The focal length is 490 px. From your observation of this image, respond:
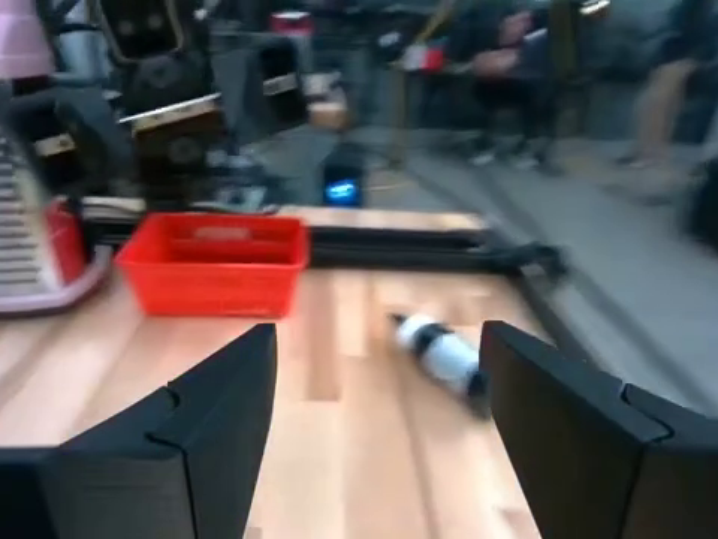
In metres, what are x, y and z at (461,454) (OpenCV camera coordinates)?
(0.064, 0.117, 0.310)

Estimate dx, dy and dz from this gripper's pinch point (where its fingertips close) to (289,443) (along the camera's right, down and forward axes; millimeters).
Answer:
(-51, 91, 196)

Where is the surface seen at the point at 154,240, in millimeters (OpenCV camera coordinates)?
(-194, -28, 457)

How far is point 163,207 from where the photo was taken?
0.49 m

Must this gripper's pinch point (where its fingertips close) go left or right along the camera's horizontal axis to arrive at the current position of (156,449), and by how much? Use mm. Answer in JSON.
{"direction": "left", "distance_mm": 31}

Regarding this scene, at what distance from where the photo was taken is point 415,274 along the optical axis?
0.53 metres

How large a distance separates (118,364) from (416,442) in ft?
0.74

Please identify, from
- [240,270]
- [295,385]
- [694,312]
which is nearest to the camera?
[295,385]

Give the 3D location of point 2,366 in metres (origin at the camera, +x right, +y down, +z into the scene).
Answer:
(-0.260, 0.070, 0.345)

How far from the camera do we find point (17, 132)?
291 mm

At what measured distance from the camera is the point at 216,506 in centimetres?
6.8

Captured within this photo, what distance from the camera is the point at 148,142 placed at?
32.3cm

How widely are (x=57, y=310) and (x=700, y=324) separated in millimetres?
2503

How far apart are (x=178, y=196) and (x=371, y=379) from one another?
27.8 cm

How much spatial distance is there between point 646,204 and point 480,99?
4.999ft

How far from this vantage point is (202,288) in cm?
40.7

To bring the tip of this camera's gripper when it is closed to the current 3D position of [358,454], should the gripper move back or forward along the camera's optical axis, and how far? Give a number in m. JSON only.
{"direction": "forward", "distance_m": 0.193}

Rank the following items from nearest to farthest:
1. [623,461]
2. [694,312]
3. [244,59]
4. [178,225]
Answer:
[623,461], [244,59], [178,225], [694,312]

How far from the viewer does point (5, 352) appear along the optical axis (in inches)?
14.05

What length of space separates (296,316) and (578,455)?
1.237 ft

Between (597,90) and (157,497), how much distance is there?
200.39 inches

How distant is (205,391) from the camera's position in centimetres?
7.2

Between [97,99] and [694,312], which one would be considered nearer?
[97,99]

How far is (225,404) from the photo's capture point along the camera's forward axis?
70mm

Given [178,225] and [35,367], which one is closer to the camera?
[35,367]

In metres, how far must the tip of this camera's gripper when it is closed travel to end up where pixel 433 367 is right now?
0.27
